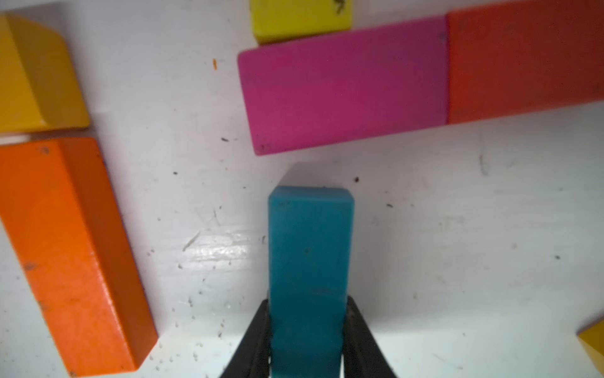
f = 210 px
estimated 3D distance, the orange block at (x=65, y=244) to the teal block at (x=310, y=261) (centimetres) = 8
depth of the teal block at (x=310, y=261) (centimetres) = 7
depth of pixel (x=99, y=54) (centimetres) = 7
